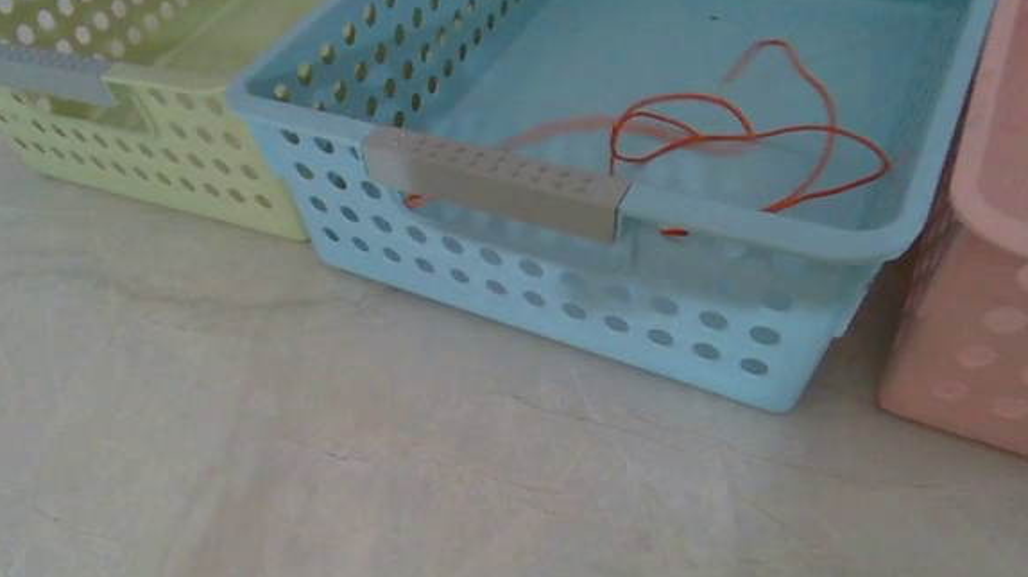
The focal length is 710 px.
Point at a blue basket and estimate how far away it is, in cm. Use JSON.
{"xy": [468, 54], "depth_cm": 34.7}
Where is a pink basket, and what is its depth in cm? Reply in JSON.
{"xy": [959, 366], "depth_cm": 18.8}
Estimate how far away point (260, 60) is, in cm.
24.1
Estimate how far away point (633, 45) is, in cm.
36.0
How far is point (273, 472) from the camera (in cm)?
24.4
